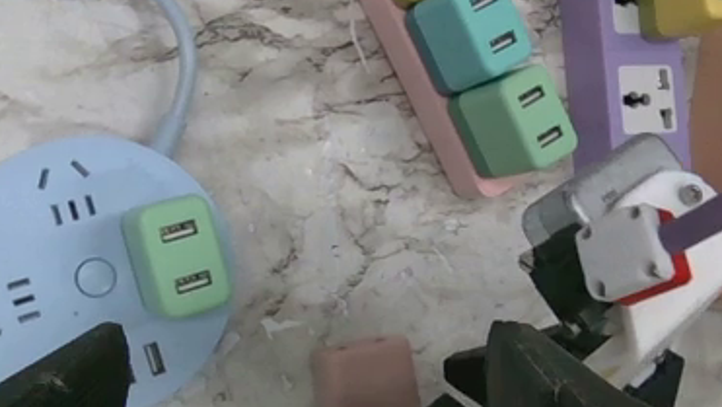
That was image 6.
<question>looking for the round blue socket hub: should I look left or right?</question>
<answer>Left.</answer>
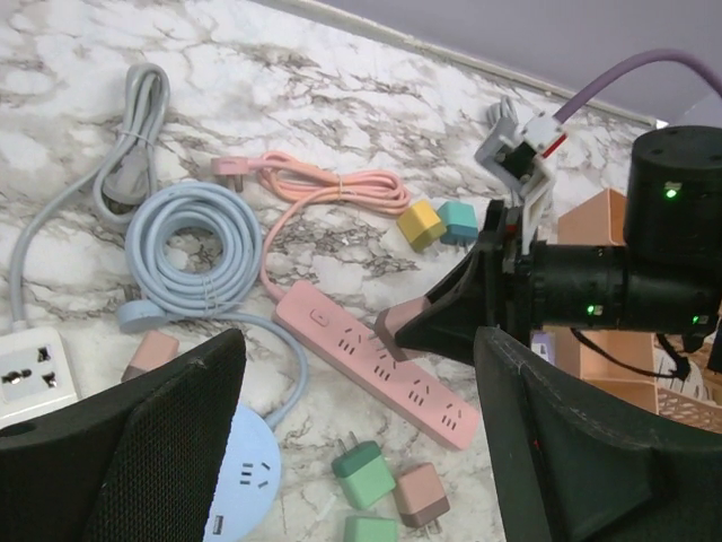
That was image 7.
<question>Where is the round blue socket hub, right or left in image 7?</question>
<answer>Left.</answer>
